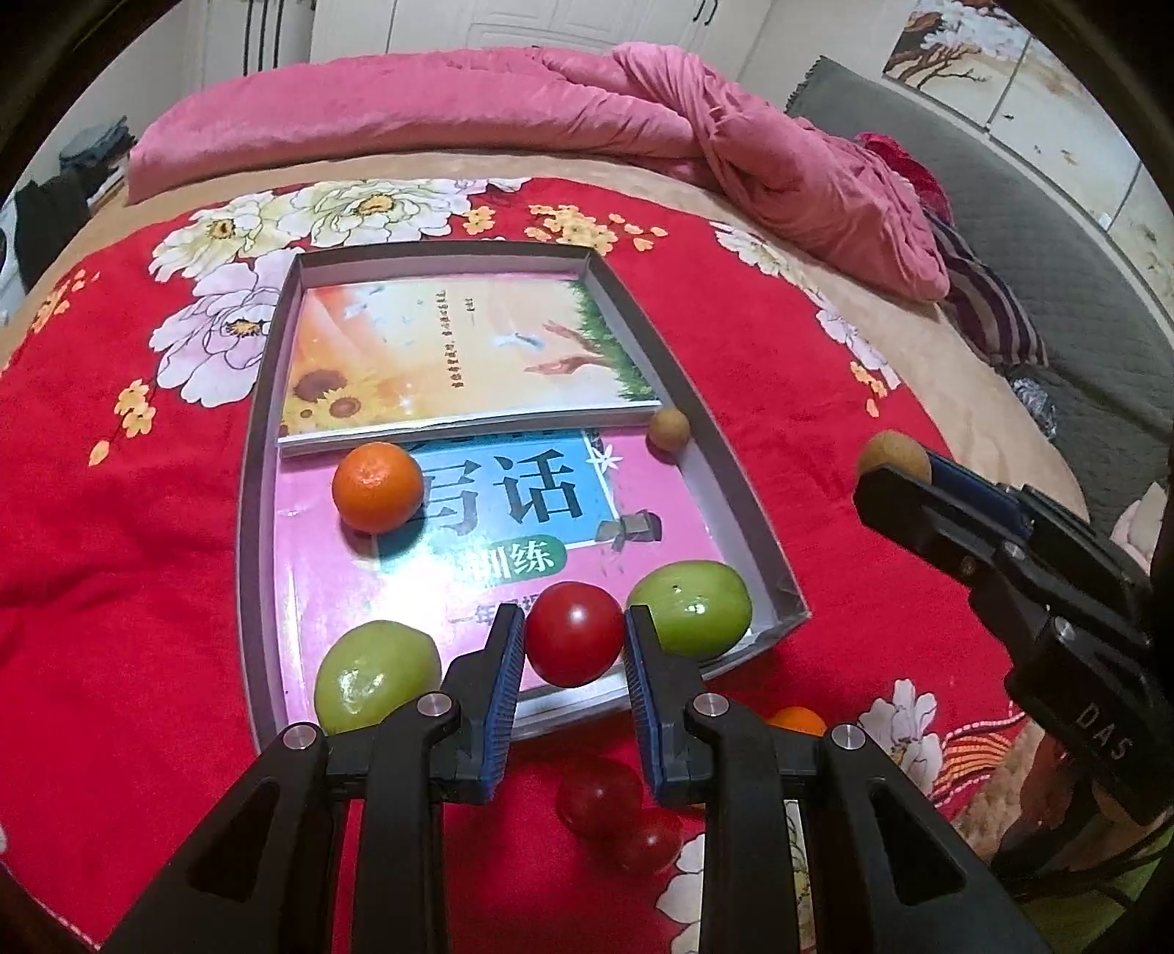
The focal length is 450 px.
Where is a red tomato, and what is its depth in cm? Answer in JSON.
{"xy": [574, 635], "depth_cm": 11.0}
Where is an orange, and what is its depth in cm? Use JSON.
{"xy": [377, 485], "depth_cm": 16.5}
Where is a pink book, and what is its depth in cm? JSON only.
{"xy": [471, 557], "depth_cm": 18.9}
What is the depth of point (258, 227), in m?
0.262
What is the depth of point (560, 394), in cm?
23.8
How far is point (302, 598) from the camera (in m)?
0.158
